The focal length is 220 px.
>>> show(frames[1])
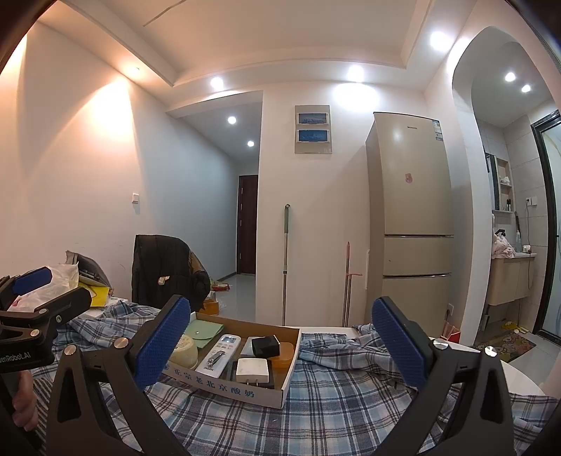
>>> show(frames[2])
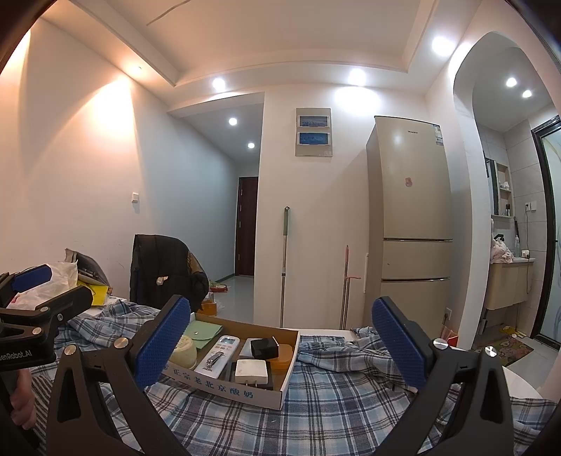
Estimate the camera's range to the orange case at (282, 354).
About 33 centimetres
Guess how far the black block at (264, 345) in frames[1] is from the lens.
About 31 centimetres
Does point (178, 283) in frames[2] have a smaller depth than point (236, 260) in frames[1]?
Yes
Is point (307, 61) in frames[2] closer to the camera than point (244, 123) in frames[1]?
Yes
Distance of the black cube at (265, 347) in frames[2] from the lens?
About 31 centimetres
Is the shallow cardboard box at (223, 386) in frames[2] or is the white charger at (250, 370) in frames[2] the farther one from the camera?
The white charger
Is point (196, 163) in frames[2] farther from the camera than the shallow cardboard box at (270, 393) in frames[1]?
Yes
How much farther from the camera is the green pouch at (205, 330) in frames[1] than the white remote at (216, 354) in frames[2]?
7 centimetres
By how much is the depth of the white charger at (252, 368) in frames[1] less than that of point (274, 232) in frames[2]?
153 centimetres
